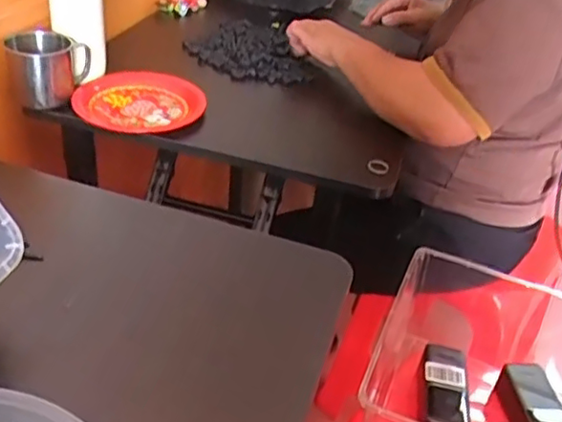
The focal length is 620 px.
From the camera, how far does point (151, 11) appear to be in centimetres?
113.9

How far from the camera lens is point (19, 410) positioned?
1.275ft

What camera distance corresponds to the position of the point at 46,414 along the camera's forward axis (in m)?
0.387

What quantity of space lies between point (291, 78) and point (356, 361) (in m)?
0.604

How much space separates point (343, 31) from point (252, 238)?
0.438 meters

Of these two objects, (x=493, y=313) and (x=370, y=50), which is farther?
(x=493, y=313)

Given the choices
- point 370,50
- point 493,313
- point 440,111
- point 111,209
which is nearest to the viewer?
point 111,209

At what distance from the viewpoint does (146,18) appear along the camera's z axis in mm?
1147

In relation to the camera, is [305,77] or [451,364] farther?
[305,77]

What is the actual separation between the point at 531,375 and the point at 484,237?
0.216m

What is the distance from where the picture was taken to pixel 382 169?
746mm

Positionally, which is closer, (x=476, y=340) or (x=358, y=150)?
(x=358, y=150)

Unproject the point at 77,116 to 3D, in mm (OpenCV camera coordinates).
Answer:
(-256, -119, 767)

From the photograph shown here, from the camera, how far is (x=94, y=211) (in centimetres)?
61.5

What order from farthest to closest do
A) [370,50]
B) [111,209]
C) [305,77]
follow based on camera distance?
[305,77] > [370,50] > [111,209]

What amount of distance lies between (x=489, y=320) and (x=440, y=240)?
213 mm

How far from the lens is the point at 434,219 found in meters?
0.955

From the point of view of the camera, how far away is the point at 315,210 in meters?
1.010

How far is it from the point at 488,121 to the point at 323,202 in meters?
0.300

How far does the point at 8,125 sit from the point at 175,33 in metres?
0.372

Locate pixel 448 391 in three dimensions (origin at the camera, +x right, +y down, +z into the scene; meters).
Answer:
(0.216, 0.233, 0.803)

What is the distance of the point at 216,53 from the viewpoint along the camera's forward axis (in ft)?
3.118

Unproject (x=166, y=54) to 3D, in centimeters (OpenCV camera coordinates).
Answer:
(-18.8, -25.8, 100.9)
